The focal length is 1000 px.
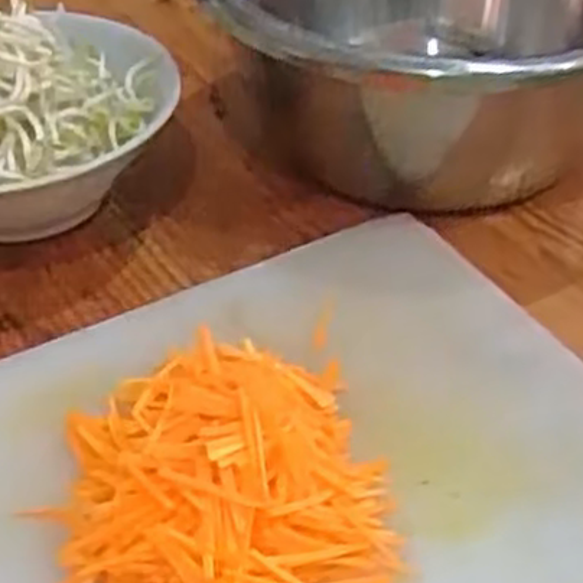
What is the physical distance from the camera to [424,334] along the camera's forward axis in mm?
387

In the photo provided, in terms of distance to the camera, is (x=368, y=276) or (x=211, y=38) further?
(x=211, y=38)

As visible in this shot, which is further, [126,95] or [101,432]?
[126,95]

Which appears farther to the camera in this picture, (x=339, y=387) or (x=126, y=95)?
(x=126, y=95)

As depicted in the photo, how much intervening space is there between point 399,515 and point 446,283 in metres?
0.12

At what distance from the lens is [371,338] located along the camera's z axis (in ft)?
1.27

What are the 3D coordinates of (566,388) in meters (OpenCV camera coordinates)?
(0.102, 0.036, 0.369)

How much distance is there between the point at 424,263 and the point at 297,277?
0.175 feet

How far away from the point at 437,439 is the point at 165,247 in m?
0.17

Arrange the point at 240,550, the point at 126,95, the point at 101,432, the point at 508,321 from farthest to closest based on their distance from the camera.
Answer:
the point at 126,95 → the point at 508,321 → the point at 101,432 → the point at 240,550

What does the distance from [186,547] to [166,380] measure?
69mm

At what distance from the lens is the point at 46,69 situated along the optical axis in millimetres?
422

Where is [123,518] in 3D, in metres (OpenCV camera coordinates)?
(-0.052, 0.070, 0.305)

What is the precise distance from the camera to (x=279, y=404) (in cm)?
32.2

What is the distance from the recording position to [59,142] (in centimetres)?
42.4

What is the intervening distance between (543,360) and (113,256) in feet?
0.63

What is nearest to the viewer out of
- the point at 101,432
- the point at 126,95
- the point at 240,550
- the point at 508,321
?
the point at 240,550

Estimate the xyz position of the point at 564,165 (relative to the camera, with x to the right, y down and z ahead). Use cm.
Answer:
(13.1, -6.0, 47.8)

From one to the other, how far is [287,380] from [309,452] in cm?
3.0

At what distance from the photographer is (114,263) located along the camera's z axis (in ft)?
1.46

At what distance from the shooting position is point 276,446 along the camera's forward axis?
0.31 metres

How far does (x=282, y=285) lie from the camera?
41.6 centimetres

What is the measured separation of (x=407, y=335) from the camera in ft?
1.27
